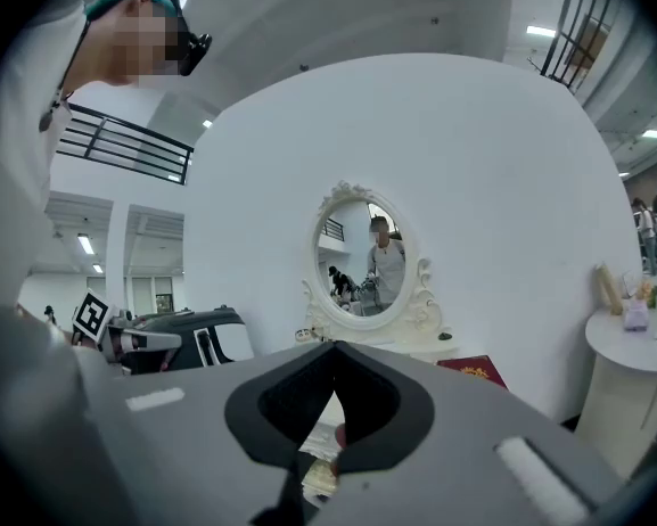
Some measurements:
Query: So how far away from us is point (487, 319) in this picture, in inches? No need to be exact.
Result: roughly 20 inches
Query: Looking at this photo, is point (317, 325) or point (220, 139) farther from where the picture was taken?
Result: point (220, 139)
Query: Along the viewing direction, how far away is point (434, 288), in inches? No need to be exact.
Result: roughly 25 inches
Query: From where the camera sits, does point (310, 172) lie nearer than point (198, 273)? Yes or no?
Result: yes
